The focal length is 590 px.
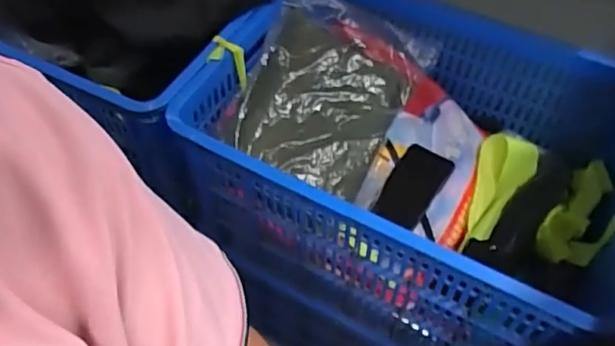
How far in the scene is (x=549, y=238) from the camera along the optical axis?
86.5cm

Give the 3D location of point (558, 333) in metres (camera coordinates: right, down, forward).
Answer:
(0.274, 0.175, 0.660)

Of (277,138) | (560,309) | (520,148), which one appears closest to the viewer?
(560,309)

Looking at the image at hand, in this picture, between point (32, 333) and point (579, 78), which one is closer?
point (32, 333)

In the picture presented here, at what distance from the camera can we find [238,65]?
0.859 m

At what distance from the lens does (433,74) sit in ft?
3.206

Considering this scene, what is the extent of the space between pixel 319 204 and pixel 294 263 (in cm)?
21.9

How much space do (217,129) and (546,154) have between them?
532 mm

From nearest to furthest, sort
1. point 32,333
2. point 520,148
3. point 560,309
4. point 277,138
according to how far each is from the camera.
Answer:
1. point 32,333
2. point 560,309
3. point 277,138
4. point 520,148

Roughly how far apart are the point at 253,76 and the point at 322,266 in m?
0.300

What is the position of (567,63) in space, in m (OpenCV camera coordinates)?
(0.373, -0.158, 0.859)

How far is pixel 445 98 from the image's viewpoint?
3.184ft

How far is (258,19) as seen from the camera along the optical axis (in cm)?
89.3

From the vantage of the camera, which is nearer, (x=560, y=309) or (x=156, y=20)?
(x=560, y=309)

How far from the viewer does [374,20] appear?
946 millimetres

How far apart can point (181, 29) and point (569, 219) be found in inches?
25.22

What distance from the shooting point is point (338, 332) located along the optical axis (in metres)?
0.957

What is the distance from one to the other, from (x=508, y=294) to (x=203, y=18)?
559mm

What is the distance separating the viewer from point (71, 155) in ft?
0.693

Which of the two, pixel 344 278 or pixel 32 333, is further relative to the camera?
pixel 344 278

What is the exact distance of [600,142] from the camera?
939mm

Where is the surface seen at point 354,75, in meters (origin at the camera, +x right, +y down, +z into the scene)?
(0.071, -0.149, 0.902)

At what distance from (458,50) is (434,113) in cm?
10.8
